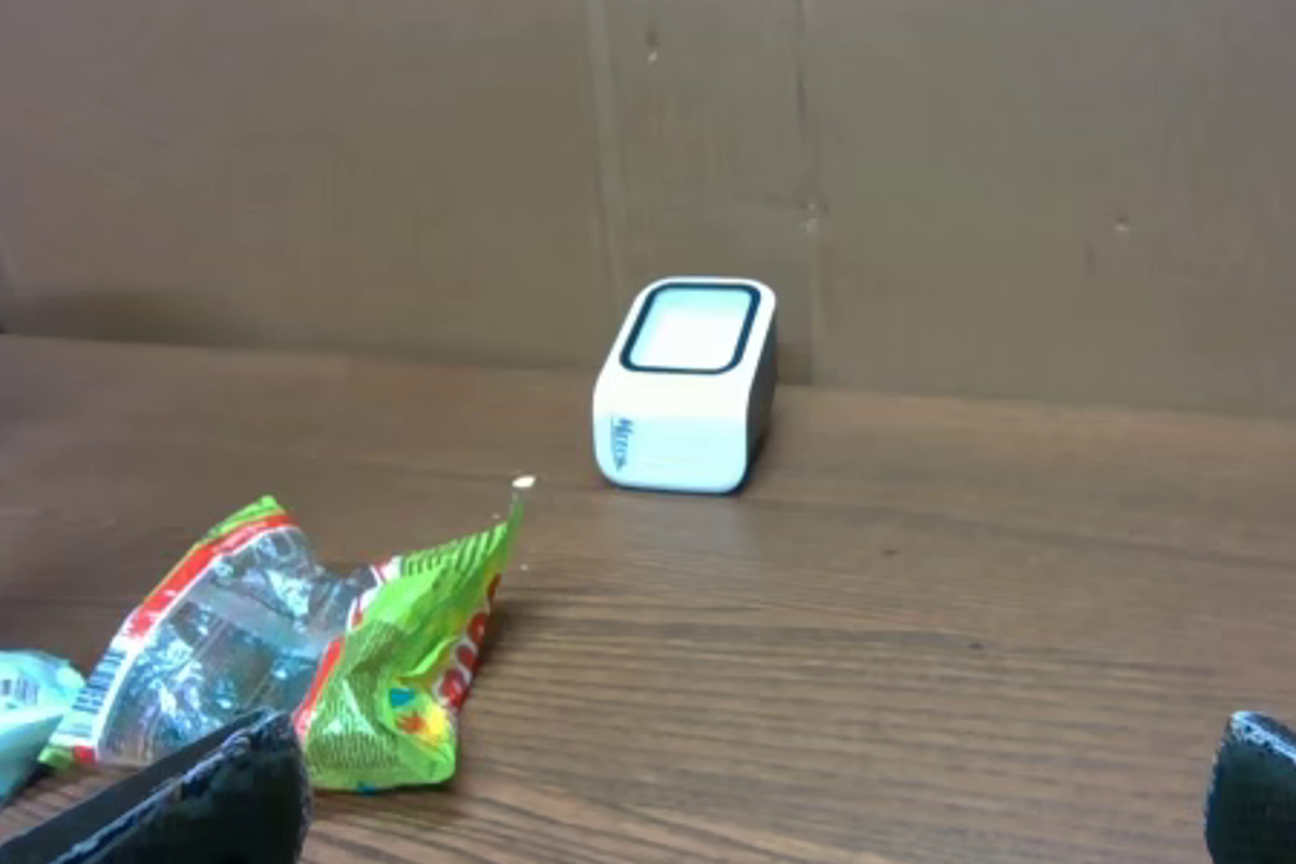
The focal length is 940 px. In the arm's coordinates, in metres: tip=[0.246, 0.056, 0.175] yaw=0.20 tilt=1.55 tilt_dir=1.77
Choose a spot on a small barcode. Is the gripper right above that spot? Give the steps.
Small barcode: at (1, 686)
Going straight down, the gripper lands: below the image
Offset right in the image ≈ -0.290 m
Offset up in the image ≈ 0.196 m
Image right, in the arm's axes = (cos(yaw), sin(yaw)) = (cos(0.20), sin(0.20)) = (0.980, 0.199)
Image up, in the arm's axes = (-sin(yaw), cos(yaw)) = (-0.199, 0.980)
Move = offset right * image right + offset up * image up = -0.290 * (0.980, 0.199) + 0.196 * (-0.199, 0.980) = (-0.323, 0.134) m
Goal = tip + move = (0.246, 0.056) + (-0.323, 0.134) = (-0.077, 0.190) m
Length of the move = sqrt((-0.323)^2 + 0.134^2) = 0.350 m
Lined up (within 0.02 m)? 0.350 >= 0.02, so no
